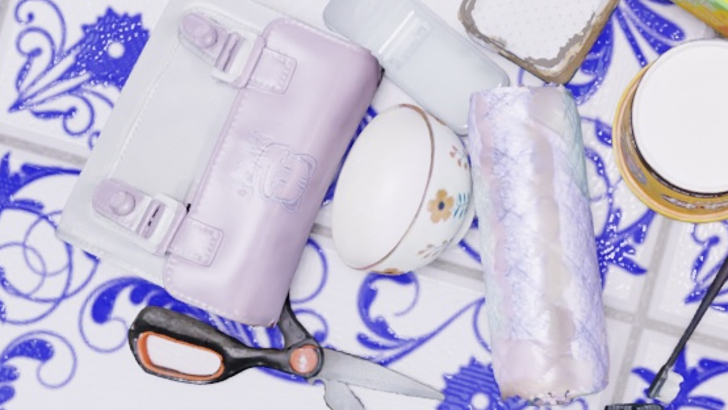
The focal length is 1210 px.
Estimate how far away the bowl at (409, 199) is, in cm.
79.7
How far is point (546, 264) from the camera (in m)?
0.726
